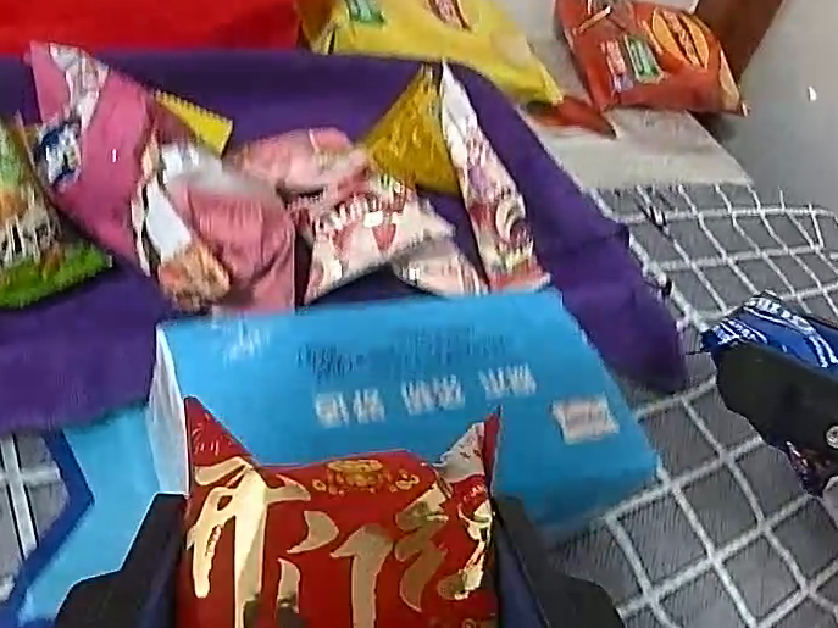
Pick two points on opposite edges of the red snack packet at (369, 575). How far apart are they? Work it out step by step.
True span: about 4.3 cm
Endpoints: (180, 566), (492, 582)
Span in the image = sqrt((492 - 180)^2 + (582 - 566)^2) = 312 px
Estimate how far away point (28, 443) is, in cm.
24.8
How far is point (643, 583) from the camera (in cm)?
26.9
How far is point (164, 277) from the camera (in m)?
0.254
